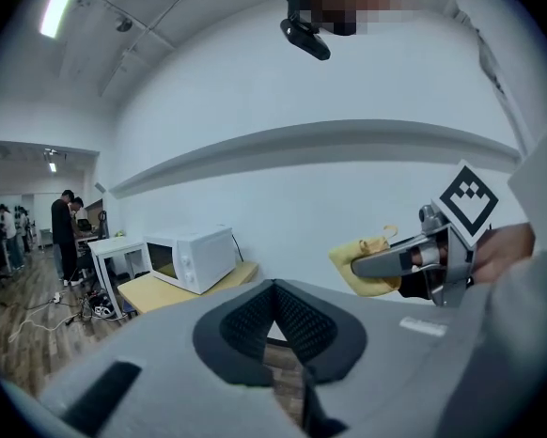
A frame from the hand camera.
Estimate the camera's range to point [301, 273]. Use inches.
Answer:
33.2 in
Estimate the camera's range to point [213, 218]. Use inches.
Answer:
38.9 in
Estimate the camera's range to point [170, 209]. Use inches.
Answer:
44.8 in
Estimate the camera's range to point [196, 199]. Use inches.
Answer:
40.3 in
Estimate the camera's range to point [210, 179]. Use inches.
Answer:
38.2 in
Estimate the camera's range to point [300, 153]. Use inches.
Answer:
30.4 in
